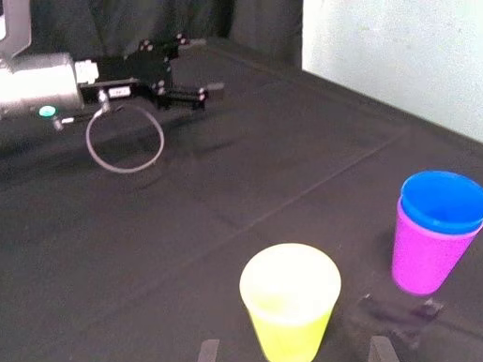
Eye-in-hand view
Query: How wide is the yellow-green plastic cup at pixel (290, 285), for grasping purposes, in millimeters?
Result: Maybe 59 millimeters.
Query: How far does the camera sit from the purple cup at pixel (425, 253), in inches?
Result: Around 11.1 inches.
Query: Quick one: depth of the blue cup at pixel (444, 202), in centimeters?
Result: 30.8 centimeters or so.
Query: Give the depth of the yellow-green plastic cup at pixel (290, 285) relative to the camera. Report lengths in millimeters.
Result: Its depth is about 272 millimeters.
